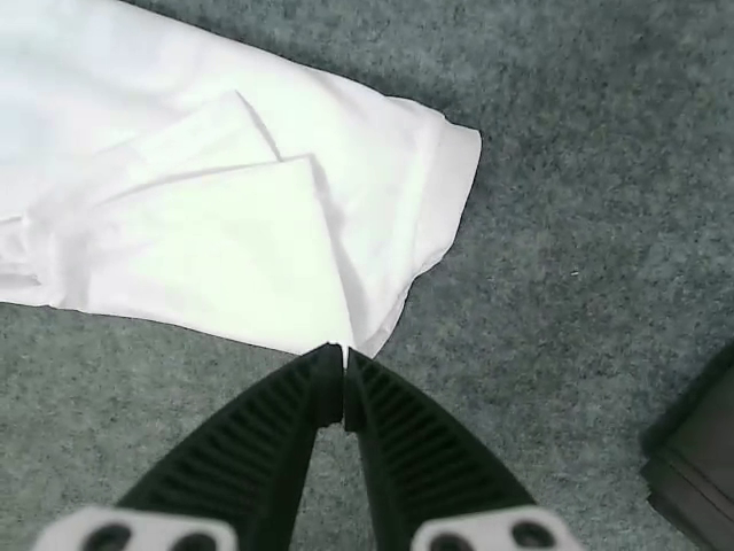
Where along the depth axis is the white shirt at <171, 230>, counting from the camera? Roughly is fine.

about 216 mm

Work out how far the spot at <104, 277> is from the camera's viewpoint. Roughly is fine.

about 229 mm

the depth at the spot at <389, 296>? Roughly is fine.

about 225 mm

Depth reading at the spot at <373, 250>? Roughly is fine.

about 228 mm

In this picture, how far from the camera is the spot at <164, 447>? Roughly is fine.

about 260 mm

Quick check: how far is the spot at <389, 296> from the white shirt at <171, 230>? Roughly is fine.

about 96 mm

